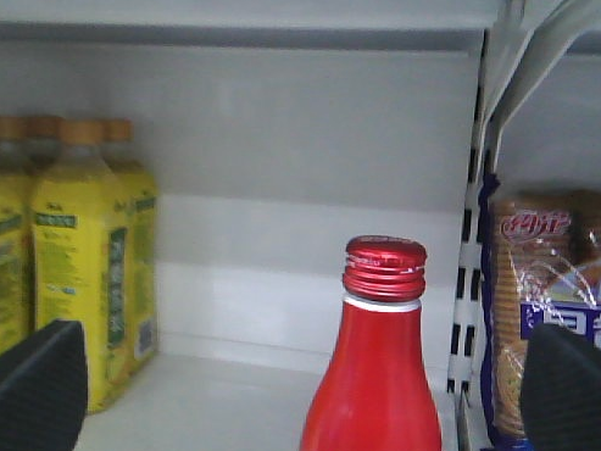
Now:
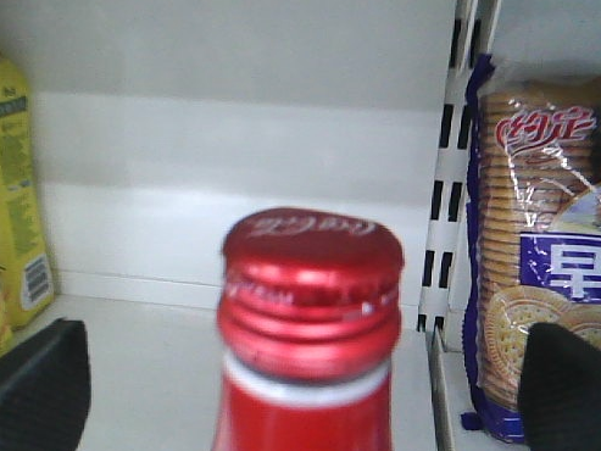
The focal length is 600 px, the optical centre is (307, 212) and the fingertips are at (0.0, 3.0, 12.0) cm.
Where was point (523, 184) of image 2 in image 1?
[522, 266]
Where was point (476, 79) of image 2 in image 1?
[485, 191]
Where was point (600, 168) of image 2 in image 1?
[576, 255]
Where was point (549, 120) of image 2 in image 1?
[538, 219]
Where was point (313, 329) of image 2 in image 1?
[387, 276]
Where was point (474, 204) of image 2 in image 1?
[487, 281]
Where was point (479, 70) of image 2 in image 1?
[488, 184]
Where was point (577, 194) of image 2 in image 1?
[561, 273]
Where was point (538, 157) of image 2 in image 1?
[532, 246]
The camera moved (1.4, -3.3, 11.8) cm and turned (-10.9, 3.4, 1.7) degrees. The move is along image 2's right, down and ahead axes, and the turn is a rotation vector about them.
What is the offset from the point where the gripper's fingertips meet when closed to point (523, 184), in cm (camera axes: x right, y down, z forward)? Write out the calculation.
Match in image 1: (522, 266)
Lens distortion: small
With the camera's turn undone = (522, 266) rotated by (10.9, -3.4, -1.7) degrees = (483, 146)
Parallax in x = 483 - 523 = -40 px
Pixels from centre = 483 - 307 = 176 px
Depth = (focal length * move right - pixels from centre * move ahead) / parallax = (600 * 1.4 - 176 * 11.8) / (-40) = (840 - 2076.8) / (-40) = -1236.8 / (-40) = 30.9 cm
Right of the camera = (x - centre x) * depth / focal length = (523 - 307) * 30.9 / 600 = 11.1 cm
Down from the camera = (y - centre y) * depth / focal length = (184 - 212) * 30.9 / 600 = -1.4 cm
Offset = (right, down, depth) - fingertips = (11.1, -1.4, 30.9) - (0.0, 3.0, 12.0) = (11.1, -4.4, 18.9) cm
If I closed now, would that point be between the fingertips? no
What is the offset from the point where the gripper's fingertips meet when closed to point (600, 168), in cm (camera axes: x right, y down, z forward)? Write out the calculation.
Match in image 1: (576, 255)
Lens distortion: small
With the camera's turn undone = (576, 255) rotated by (10.9, -3.4, -1.7) degrees = (535, 133)
Parallax in x = 535 - 600 = -65 px
Pixels from centre = 535 - 307 = 228 px
Depth = (focal length * move right - pixels from centre * move ahead) / parallax = (600 * 1.4 - 228 * 11.8) / (-65) = (840 - 2690.4) / (-65) = -1850.4 / (-65) = 28.5 cm
Right of the camera = (x - centre x) * depth / focal length = (600 - 307) * 28.5 / 600 = 13.9 cm
Down from the camera = (y - centre y) * depth / focal length = (168 - 212) * 28.5 / 600 = -2.1 cm
Offset = (right, down, depth) - fingertips = (13.9, -2.1, 28.5) - (0.0, 3.0, 12.0) = (13.9, -5.1, 16.5) cm
If I closed now, would that point be between the fingertips? no
